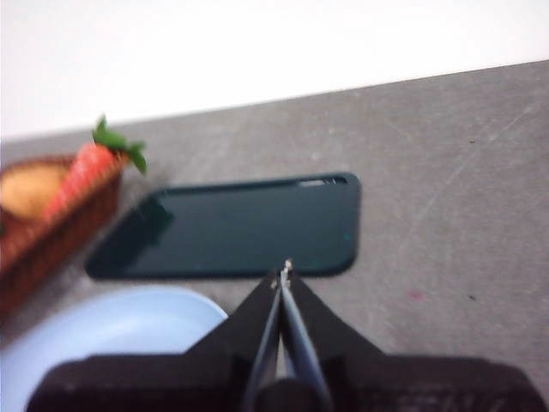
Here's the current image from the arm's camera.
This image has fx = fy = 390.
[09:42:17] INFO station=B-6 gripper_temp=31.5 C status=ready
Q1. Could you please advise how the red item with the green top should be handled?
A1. Grip it gently to avoid squashing it.

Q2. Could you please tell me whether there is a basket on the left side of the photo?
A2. Yes, there is.

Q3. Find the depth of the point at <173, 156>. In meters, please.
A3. Approximately 0.608 m

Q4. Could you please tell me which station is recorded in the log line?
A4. The station recorded is B-6.

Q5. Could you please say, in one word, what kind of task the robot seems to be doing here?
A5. Manipulation

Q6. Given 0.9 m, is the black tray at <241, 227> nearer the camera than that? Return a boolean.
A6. True

